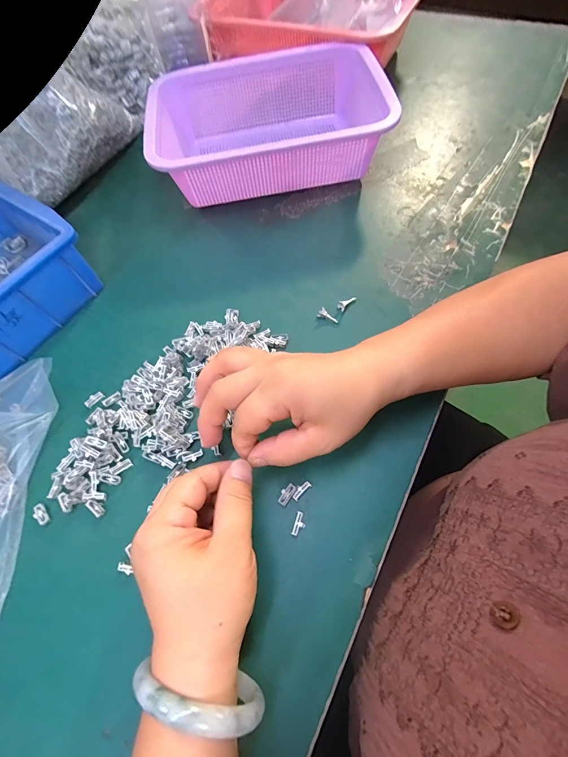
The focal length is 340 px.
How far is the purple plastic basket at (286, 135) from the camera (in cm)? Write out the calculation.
Edges: (143, 148), (400, 103)
Physical span ~ 31.1 cm
Apparent span = sqrt((400 - 143)**2 + (148 - 103)**2) = 261 px
Depth = focal length * physical span / apparent span = 340 * 31.1 / 261 = 40.5 cm
